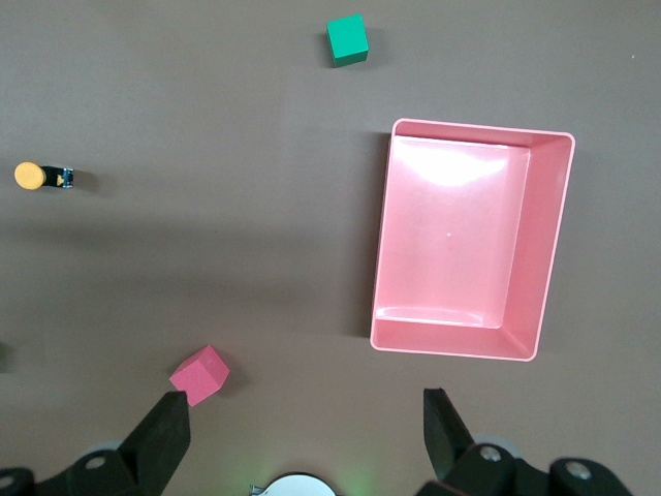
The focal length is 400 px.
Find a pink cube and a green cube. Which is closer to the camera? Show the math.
Pink cube: at (200, 376), depth ~ 62.8 cm
Green cube: at (347, 36), depth ~ 55.0 cm
Depths: 55.0 < 62.8
Closer to the camera: green cube
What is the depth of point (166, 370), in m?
0.698
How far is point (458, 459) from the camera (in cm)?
11.0
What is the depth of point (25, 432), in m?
0.725
